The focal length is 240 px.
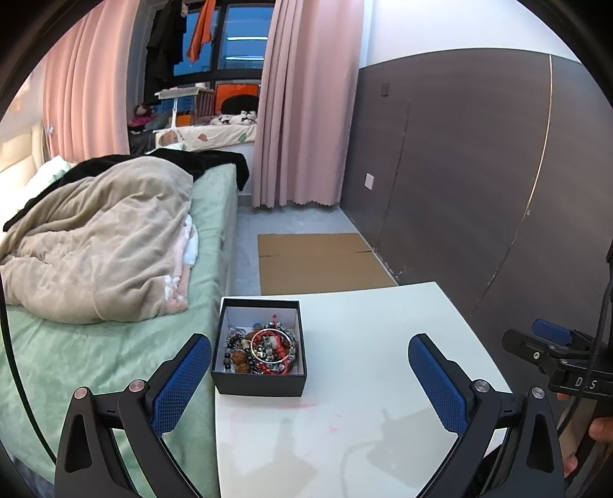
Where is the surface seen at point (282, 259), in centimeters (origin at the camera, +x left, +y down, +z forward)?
(13.8, -3.5, 126.4)

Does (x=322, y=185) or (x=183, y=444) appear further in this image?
(x=322, y=185)

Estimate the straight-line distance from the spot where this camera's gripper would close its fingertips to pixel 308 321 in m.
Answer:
0.244

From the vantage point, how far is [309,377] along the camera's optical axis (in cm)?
28.7

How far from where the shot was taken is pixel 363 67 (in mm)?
1219

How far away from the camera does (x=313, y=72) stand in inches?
46.06

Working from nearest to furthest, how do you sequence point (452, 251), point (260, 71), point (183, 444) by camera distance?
1. point (183, 444)
2. point (452, 251)
3. point (260, 71)

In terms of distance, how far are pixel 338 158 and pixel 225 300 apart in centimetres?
155.8

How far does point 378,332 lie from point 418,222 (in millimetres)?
811

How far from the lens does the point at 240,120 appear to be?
1.410 metres

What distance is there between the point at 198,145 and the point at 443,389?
5.949 ft

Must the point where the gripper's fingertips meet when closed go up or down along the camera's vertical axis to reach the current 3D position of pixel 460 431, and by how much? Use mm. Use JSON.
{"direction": "down", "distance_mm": 20}

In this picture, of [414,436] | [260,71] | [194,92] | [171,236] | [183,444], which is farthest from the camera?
[260,71]

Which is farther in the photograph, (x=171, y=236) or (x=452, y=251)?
(x=452, y=251)

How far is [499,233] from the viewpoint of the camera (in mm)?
568

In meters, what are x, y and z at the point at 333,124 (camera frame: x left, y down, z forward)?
(-0.172, -0.985, 1.423)

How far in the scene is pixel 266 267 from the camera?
1.202m

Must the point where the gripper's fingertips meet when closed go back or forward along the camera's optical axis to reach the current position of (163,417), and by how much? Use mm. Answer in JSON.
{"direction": "back", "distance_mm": 74}

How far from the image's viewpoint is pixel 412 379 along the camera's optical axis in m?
0.290

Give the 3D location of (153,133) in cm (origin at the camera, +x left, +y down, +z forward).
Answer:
(116.1, -99.4, 127.7)

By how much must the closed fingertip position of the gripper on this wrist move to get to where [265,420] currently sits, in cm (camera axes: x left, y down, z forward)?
(5.0, 14.5, 10.1)

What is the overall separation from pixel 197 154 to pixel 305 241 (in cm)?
81.1

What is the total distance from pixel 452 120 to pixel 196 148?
157.0 cm

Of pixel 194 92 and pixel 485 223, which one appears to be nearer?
pixel 485 223

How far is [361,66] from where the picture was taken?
1244mm

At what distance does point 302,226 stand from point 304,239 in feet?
0.614

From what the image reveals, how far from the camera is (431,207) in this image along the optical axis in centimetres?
89.4
